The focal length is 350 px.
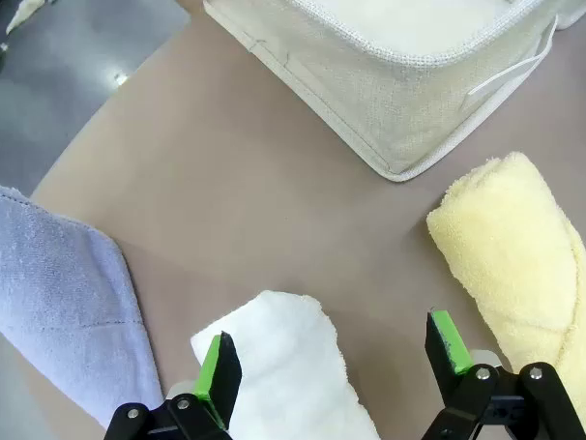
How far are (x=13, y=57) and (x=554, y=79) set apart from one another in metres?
3.192

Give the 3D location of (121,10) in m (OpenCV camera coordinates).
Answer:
(-0.998, -1.235, 1.619)

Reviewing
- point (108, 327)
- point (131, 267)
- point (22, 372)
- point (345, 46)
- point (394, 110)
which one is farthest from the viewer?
point (22, 372)

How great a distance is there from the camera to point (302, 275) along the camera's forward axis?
0.251m

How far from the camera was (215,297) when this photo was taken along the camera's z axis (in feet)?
0.866

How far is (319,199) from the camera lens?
0.839 ft

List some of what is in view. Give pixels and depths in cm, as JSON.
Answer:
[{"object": "lavender towel", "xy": [56, 302], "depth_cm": 18.8}, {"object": "white roll", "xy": [281, 374], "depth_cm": 17.3}, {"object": "yellow roll", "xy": [519, 253], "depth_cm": 15.4}]

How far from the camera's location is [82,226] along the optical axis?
24.8 cm

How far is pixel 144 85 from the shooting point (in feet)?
1.025

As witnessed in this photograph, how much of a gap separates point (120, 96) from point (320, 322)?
29.7 centimetres

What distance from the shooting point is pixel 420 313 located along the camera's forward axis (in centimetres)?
22.8

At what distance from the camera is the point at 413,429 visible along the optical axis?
0.705 ft

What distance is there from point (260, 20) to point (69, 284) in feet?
0.707

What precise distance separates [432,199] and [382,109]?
106 millimetres

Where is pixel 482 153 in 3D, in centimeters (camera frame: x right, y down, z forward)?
(14.0, -5.0, 23.2)

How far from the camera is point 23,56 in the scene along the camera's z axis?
1858mm

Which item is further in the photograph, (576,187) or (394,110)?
(576,187)

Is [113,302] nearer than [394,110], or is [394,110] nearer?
[394,110]
